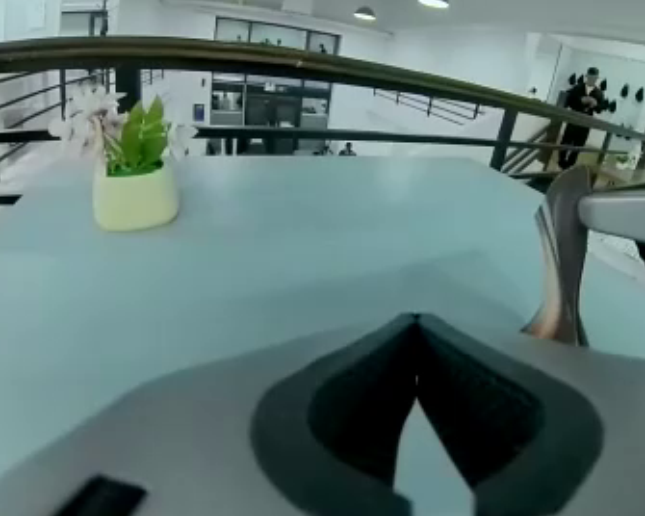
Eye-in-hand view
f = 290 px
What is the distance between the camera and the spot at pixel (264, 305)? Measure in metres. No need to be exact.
0.3 m
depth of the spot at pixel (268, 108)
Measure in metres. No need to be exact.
6.7 m
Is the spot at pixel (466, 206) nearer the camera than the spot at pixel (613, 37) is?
yes
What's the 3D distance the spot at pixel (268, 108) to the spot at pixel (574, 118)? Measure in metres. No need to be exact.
6.9 m
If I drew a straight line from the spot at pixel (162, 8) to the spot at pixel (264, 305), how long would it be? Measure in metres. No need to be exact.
7.4 m
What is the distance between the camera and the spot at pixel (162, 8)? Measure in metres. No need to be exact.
4.6 m
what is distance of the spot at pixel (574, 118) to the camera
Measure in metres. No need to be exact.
1.1 m
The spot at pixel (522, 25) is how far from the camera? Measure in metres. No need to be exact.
2.6 m
